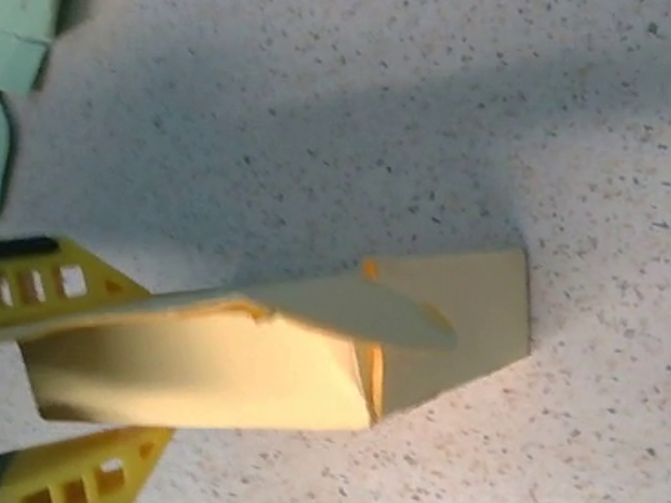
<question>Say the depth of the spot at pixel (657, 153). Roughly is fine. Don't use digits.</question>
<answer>Two hundred thirty-eight millimetres.</answer>
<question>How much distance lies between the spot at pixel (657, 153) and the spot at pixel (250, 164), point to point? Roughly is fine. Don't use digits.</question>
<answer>One hundred eighty-seven millimetres.</answer>
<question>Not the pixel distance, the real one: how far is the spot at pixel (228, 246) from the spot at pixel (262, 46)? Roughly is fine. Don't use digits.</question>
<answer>Ninety-nine millimetres.</answer>
